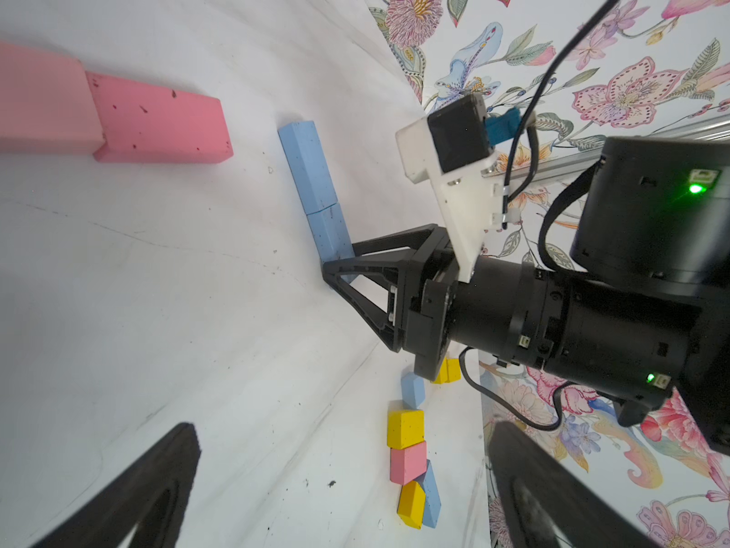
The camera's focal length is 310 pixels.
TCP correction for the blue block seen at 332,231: Left 10 millimeters, up 4 millimeters
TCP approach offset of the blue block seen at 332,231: 161 millimeters
